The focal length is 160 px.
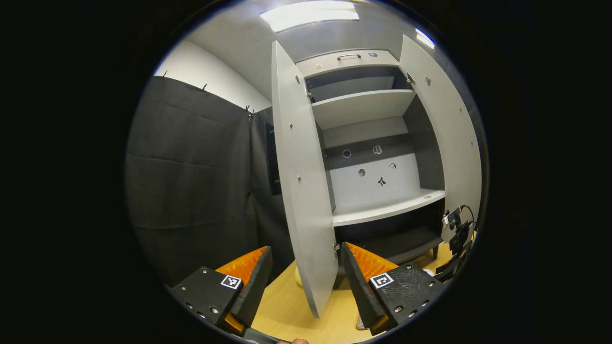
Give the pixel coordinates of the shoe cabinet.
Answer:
(377, 143)

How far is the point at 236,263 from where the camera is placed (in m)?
0.094
